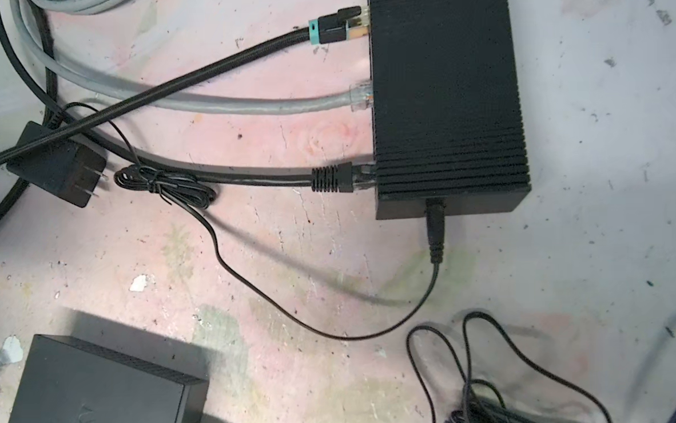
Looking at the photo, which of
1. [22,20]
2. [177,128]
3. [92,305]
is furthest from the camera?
[22,20]

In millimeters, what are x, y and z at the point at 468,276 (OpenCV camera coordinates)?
(63, 32, 205)

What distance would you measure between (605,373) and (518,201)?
0.080 metres

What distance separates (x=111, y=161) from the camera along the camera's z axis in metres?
0.243

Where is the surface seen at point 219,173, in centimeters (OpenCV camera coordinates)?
(-6.9, -2.0, 21.9)

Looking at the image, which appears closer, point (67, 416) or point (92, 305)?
point (67, 416)

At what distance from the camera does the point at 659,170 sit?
0.214 metres

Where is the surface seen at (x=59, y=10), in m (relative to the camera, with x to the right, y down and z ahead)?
(-0.214, -0.145, 0.280)

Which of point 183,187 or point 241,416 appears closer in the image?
point 241,416

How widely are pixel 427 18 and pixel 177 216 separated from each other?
0.558 feet

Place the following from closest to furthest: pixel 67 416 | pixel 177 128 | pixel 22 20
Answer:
1. pixel 67 416
2. pixel 177 128
3. pixel 22 20

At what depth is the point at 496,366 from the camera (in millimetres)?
193

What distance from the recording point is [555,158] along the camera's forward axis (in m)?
0.220

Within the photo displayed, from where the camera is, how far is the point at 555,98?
22.9 cm

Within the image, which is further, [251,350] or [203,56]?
[203,56]

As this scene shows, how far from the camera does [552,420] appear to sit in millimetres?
185

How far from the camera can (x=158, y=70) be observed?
259mm

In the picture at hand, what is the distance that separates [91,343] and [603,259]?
0.274m

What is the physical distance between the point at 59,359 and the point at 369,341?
169 millimetres

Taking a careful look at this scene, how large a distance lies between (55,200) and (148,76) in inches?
4.02

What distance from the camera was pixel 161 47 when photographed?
0.866 ft

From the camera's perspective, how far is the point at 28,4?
0.287m

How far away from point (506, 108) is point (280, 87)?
0.124m
